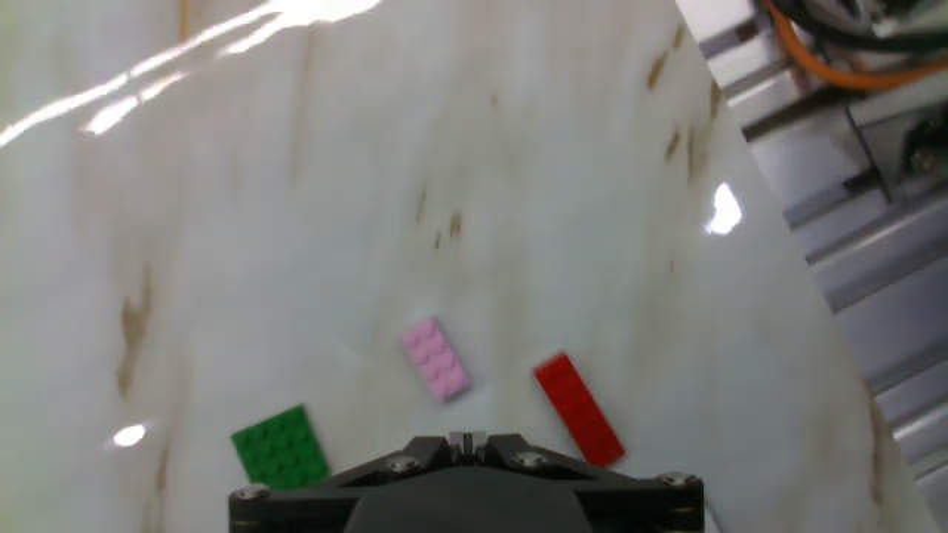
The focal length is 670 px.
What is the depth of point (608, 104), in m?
0.29
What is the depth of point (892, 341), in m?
0.29
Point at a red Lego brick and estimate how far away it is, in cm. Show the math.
Pixel: (568, 393)
Edge pixels: (548, 360), (610, 464)
Size in pixels = sqrt((610 - 548)^2 + (464 - 360)^2) = 121 px
Actual size: about 5.1 cm
Distance = focal length * actual size / size in pixels = 670 * 5.1 / 121 = 28.2 cm
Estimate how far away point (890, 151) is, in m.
0.29
